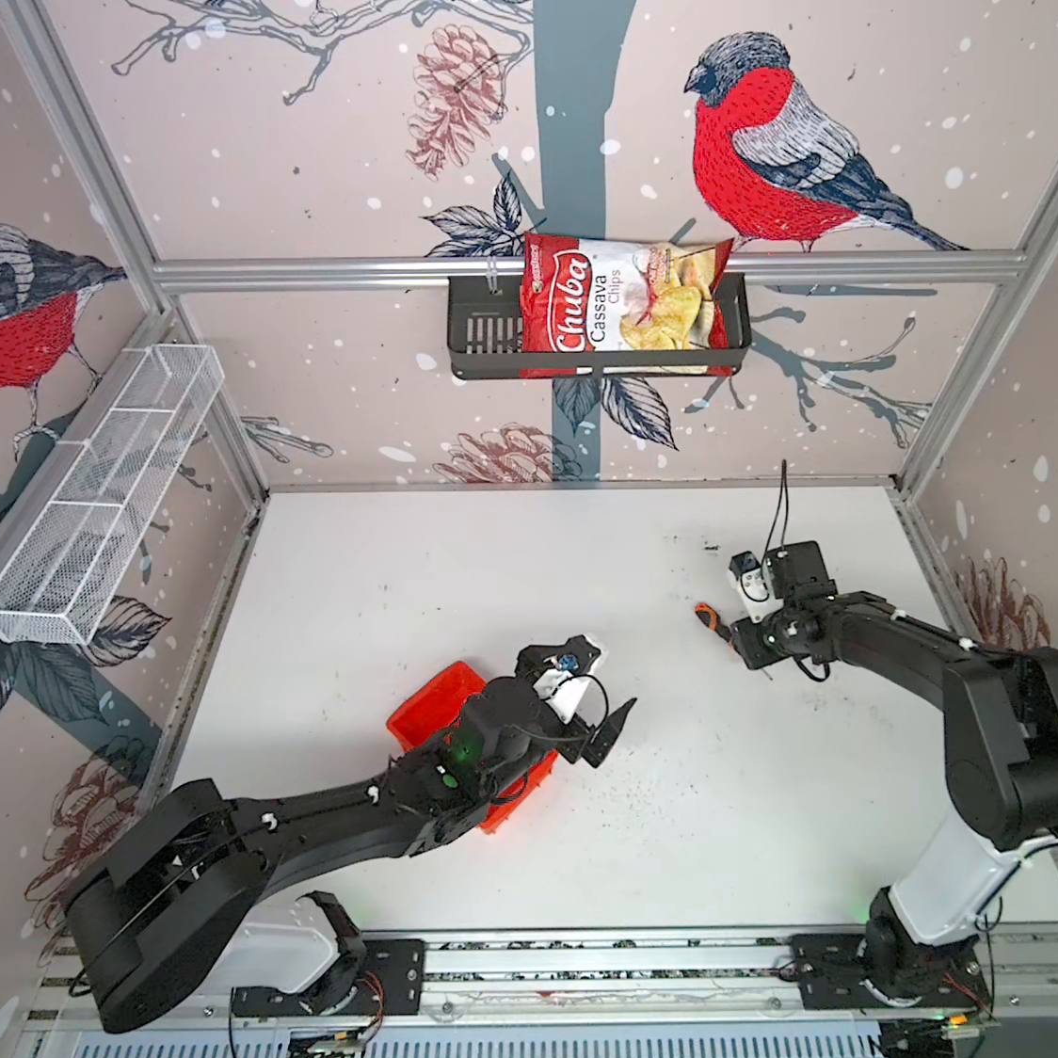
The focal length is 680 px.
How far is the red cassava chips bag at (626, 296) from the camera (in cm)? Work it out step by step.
Physical size: about 13.5 cm
Opposite edges: (625, 352), (628, 241)
Size in the image = sqrt((628 - 625)^2 + (352 - 241)^2) = 111 px
Depth = focal length * physical size / size in the image = 680 * 13.5 / 111 = 82.7 cm
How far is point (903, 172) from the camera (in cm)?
88.1
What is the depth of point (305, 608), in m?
1.08
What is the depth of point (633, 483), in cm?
126.9
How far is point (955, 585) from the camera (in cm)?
114.3
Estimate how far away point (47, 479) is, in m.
0.74
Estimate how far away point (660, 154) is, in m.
0.87
